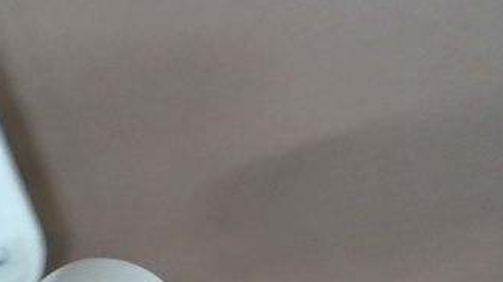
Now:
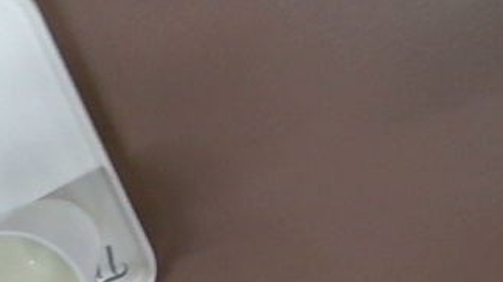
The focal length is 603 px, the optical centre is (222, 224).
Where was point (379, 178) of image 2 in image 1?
[354, 166]
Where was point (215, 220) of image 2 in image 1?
[130, 202]
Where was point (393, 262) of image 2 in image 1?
[362, 280]
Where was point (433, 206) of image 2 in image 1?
[422, 211]
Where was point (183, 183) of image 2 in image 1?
[91, 147]
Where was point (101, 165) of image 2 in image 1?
out of view
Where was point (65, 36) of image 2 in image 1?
out of view
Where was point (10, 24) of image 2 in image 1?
out of view
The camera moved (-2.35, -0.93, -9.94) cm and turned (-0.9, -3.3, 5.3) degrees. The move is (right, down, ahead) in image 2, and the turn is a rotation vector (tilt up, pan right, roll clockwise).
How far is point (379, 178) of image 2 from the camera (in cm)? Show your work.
Match in image 1: (354, 166)
Lens distortion: small
Without the rotation = (354, 166) rotated by (0.9, 3.3, -5.3) degrees = (385, 142)
Parallax in y = 142 - 178 = -36 px
Pixels from centre = 142 - 224 = -82 px
Depth = (focal length × move down - pixels from centre × move ahead) / parallax = (603 × (-0.93) - (-82) × (-9.94)) / (-36) = (-560.79 - 815.08) / (-36) = -1375.87 / (-36) = 38.2 cm
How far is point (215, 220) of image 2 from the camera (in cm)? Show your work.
Match in image 1: (130, 202)
Lens distortion: small
Without the rotation = (130, 202) rotated by (0.9, 3.3, -5.3) degrees = (163, 200)
Parallax in x = 163 - 215 = -52 px
Pixels from centre = 163 - 222 = -59 px
Depth = (focal length × move right - pixels from centre × move ahead) / parallax = (603 × (-2.35) - (-59) × (-9.94)) / (-52) = (-1417.05 - 586.46) / (-52) = -2003.51 / (-52) = 38.5 cm
